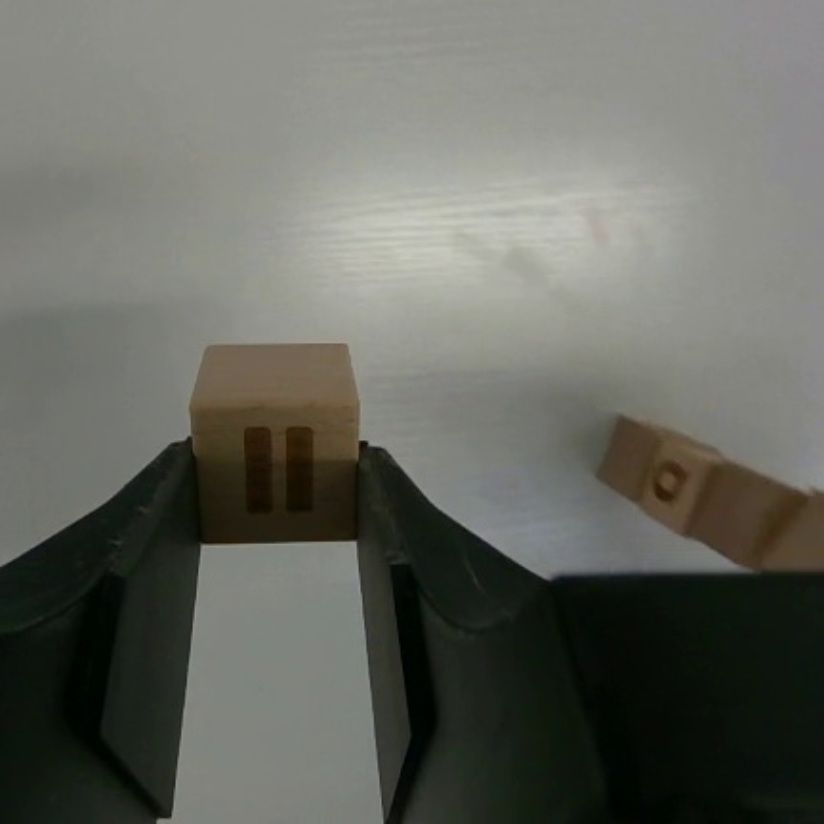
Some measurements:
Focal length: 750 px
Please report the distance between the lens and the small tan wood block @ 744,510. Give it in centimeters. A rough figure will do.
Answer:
24 centimeters
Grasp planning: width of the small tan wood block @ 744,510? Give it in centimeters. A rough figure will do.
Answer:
3 centimeters
